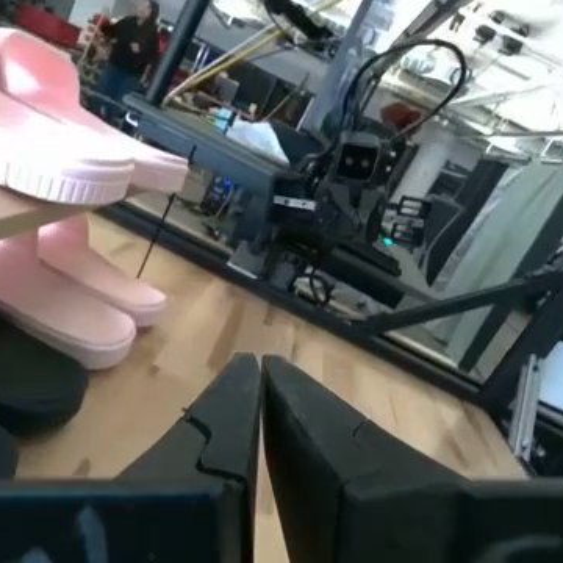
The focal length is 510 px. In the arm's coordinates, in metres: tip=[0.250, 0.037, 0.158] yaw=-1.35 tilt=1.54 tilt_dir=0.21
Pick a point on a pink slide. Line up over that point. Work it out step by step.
Pink slide: at (38, 68)
Going straight down, the gripper lands: below the image
Gap right in the image ≈ -0.166 m
Gap up in the image ≈ 0.334 m
Image right, in the arm's axes = (cos(yaw), sin(yaw)) = (cos(-1.35), sin(-1.35)) = (0.219, -0.976)
Image up, in the arm's axes = (-sin(yaw), cos(yaw)) = (0.976, 0.219)
Move = gap right × image right + gap up × image up = -0.166 × (0.219, -0.976) + 0.334 × (0.976, 0.219) = (0.290, 0.235) m
Target = tip + move = (0.250, 0.037) + (0.290, 0.235) = (0.540, 0.272) m
Distance to move = √(0.290² + 0.235²) = 0.373 m
Already lined up (within 0.02 m)? 0.373 ≥ 0.02, so no
